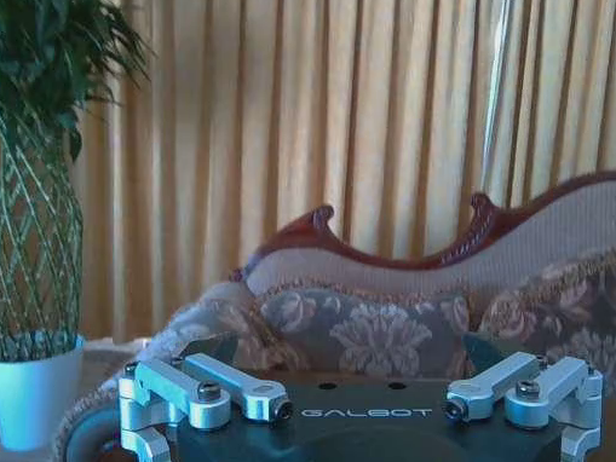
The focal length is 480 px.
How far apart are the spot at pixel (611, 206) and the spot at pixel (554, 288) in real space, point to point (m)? 0.42
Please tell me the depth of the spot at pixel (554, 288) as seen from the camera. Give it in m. 1.45
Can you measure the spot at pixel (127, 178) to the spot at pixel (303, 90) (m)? 0.94
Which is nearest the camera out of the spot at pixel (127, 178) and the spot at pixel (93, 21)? spot at pixel (93, 21)
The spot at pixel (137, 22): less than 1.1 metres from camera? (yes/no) No
